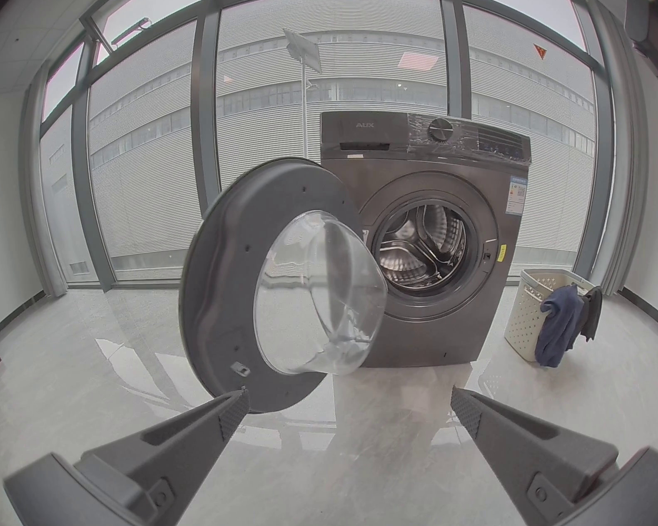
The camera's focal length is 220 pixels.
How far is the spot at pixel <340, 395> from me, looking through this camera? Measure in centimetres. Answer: Around 64.9 cm.
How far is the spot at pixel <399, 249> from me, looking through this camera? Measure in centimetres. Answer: Around 81.0 cm.
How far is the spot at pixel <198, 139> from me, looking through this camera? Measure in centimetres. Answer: Around 107.0 cm.
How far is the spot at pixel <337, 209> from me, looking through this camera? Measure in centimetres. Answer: Around 40.4 cm.
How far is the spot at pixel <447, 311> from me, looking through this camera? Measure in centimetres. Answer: Around 62.8 cm.
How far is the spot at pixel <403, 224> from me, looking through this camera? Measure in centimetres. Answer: Around 73.9 cm.
